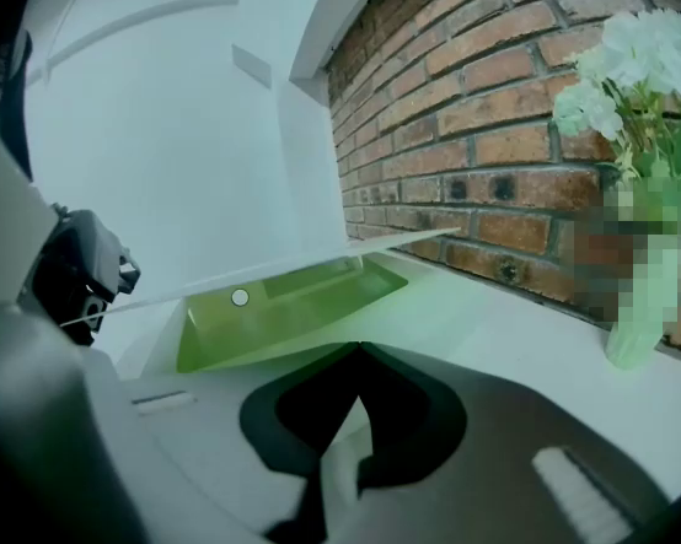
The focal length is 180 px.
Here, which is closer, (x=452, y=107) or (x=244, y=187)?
(x=452, y=107)

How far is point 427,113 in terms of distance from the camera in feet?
0.791

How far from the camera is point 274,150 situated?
60.2cm

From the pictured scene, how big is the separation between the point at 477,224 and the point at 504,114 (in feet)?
0.547

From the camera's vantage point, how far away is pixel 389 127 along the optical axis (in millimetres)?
339

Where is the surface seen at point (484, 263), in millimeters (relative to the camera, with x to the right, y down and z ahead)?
(231, -10, 246)

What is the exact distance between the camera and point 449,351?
16.4 centimetres

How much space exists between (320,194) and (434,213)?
0.489m

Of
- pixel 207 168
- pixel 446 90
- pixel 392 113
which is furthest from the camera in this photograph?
pixel 207 168

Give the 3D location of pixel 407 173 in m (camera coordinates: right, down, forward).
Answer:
(0.141, -0.210, 0.344)

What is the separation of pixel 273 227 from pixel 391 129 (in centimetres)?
54.0

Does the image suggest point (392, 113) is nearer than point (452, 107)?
No

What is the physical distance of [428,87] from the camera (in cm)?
21.2

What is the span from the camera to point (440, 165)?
26.3cm

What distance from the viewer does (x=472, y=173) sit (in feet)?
0.707

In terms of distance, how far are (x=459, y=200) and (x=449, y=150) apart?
8.8 centimetres

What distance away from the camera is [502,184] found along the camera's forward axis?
0.593 ft

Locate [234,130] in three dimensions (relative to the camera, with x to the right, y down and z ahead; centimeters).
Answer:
(-42.1, -52.3, 54.4)

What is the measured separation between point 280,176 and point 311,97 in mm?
341

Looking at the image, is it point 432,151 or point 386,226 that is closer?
point 432,151

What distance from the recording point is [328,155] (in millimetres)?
635

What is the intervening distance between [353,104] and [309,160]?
26.4 cm

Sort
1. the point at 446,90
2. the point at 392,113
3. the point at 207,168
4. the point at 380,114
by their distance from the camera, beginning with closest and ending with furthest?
the point at 446,90
the point at 392,113
the point at 380,114
the point at 207,168
